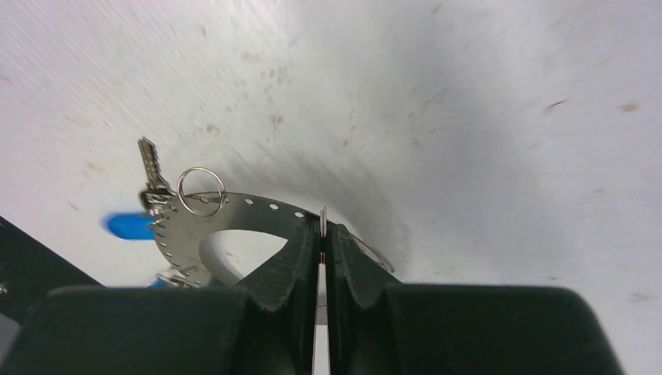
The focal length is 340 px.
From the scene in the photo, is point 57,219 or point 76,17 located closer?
point 76,17

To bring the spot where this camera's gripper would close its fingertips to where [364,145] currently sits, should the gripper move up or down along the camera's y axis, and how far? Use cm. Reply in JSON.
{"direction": "up", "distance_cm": 3.8}

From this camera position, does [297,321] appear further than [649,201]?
No

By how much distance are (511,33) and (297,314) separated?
12.8 cm

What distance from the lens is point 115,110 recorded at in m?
0.169

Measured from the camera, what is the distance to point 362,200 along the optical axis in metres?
0.184

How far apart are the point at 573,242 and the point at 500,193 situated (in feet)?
0.184

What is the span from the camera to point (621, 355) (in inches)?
9.36

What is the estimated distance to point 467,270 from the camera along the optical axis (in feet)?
0.676

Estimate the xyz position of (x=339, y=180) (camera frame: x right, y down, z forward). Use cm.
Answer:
(0.6, -0.4, 17.8)

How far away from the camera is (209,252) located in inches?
8.70

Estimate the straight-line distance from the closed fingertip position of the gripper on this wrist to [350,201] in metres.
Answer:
0.041

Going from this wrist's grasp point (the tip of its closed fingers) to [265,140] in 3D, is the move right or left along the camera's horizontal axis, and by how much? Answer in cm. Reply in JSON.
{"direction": "left", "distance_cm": 2.9}

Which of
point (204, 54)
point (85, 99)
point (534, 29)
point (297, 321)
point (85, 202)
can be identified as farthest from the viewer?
point (85, 202)

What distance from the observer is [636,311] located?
21.0 centimetres

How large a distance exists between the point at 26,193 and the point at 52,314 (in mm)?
246

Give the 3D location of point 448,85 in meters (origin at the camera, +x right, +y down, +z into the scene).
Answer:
(0.051, -0.043, 0.143)

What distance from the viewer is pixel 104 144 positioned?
0.183 metres

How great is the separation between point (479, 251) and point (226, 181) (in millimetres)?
150

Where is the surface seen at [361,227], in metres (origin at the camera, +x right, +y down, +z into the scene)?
(0.019, 0.023, 0.196)

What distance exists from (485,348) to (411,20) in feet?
0.424

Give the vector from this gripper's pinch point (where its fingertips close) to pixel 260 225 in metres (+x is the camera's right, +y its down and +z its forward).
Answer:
(-0.034, 0.003, 0.036)

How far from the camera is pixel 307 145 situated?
0.168 m

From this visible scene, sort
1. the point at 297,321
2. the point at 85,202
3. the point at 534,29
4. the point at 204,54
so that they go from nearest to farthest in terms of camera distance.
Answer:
1. the point at 297,321
2. the point at 534,29
3. the point at 204,54
4. the point at 85,202

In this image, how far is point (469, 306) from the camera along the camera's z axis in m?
0.032

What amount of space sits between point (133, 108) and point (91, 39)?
3.3 cm
